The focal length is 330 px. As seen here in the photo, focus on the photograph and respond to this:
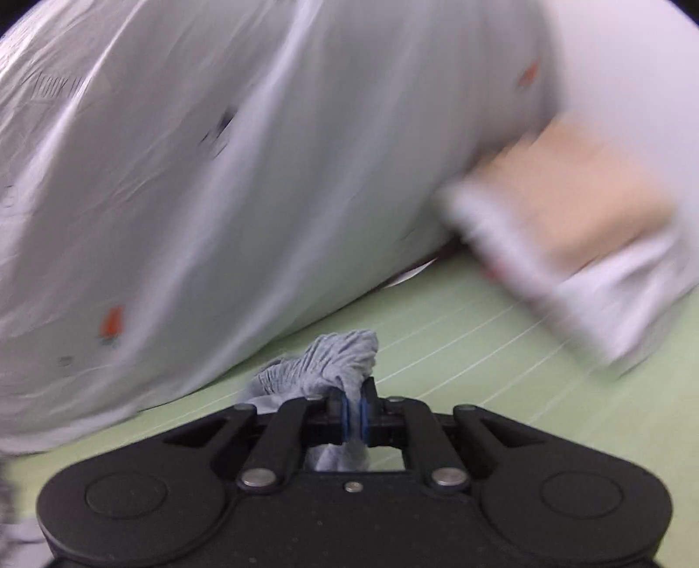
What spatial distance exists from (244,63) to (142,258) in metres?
0.241

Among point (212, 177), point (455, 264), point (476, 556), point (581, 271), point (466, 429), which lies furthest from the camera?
point (455, 264)

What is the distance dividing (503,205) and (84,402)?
67.0 cm

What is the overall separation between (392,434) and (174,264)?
330 millimetres

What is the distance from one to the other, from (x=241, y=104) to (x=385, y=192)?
0.196 meters

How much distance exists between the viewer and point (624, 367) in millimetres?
236

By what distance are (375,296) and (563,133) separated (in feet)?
1.168

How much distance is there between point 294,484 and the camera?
0.178ft

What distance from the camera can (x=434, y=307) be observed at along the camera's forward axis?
40.2 cm

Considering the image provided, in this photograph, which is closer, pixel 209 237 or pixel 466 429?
pixel 466 429

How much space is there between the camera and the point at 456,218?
0.402m

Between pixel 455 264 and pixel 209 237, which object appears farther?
pixel 455 264

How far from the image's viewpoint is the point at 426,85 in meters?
0.312

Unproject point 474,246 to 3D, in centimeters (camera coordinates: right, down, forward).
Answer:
(18.3, -8.7, 47.6)

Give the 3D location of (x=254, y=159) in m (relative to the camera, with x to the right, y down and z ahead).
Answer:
(-0.103, -0.144, 0.295)

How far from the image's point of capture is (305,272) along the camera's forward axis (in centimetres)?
38.9

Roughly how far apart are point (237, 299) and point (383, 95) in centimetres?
29.0

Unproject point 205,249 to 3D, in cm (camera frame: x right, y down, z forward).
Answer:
(-16.6, -5.8, 32.8)

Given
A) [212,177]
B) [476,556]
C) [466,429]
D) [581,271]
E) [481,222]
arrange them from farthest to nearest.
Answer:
1. [481,222]
2. [212,177]
3. [581,271]
4. [466,429]
5. [476,556]

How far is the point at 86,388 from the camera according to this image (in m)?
0.363

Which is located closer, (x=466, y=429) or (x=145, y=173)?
(x=466, y=429)

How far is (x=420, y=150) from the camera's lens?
36.4cm

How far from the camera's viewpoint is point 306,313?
426 millimetres
